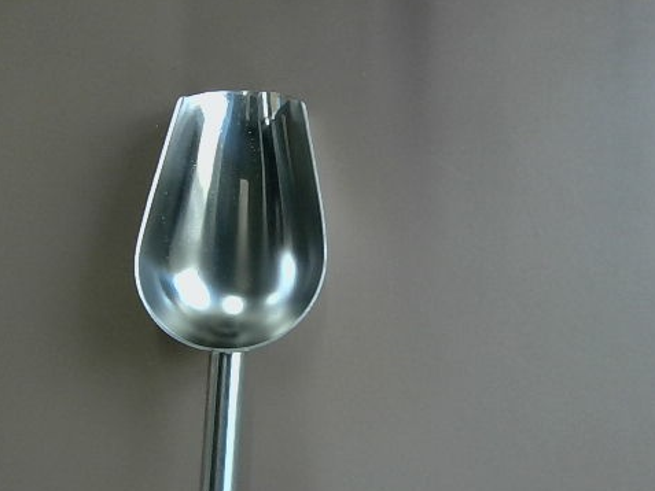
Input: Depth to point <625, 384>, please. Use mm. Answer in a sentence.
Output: From where the picture was taken, point <625, 384> is about 335 mm away.
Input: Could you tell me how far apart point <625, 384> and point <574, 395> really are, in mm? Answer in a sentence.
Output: The distance of point <625, 384> from point <574, 395> is about 26 mm.
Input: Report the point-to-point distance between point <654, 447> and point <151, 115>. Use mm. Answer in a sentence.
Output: The distance of point <654, 447> from point <151, 115> is about 319 mm.
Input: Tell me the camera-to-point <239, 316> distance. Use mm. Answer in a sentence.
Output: The distance between the lens and point <239, 316> is 303 mm.
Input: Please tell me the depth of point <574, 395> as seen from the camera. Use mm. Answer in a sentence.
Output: The z-distance from the camera to point <574, 395> is 336 mm.
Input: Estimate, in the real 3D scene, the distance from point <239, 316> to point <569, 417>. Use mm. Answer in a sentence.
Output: The distance of point <239, 316> from point <569, 417> is about 180 mm.
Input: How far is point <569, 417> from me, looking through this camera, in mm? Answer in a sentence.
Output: Point <569, 417> lies at roughly 336 mm from the camera.
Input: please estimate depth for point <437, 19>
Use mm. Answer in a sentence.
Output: In camera coordinates, point <437, 19> has a depth of 343 mm.
